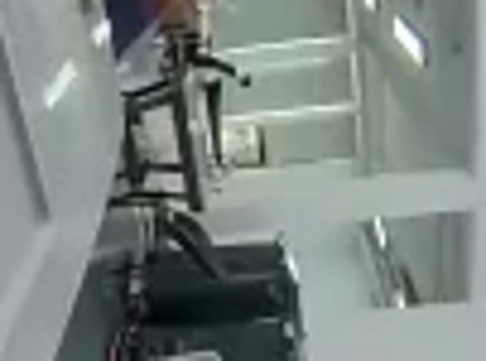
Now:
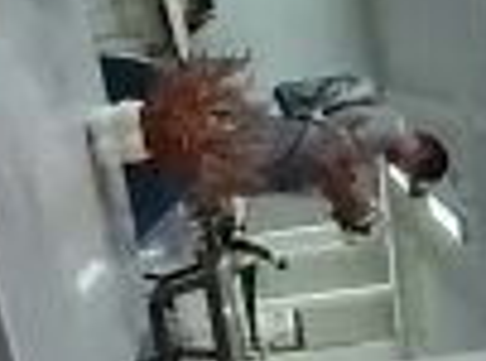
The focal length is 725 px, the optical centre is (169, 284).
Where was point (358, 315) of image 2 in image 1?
[319, 133]
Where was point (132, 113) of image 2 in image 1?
out of view
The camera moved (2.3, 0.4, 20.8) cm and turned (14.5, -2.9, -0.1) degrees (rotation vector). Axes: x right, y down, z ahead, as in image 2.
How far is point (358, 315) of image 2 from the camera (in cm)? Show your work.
Match in image 1: (319, 133)
Lens distortion: small
Corrected for the turn = (319, 133) rotated by (-14.5, 2.9, 0.1) degrees = (355, 318)
Parallax in x = 355 - 358 = -3 px, too small to triangulate
Depth by eye ≈ 713.4 cm
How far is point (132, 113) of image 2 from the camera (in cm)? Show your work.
Match in image 1: out of view, so can't triangulate
Depth by eye ≈ 101.6 cm
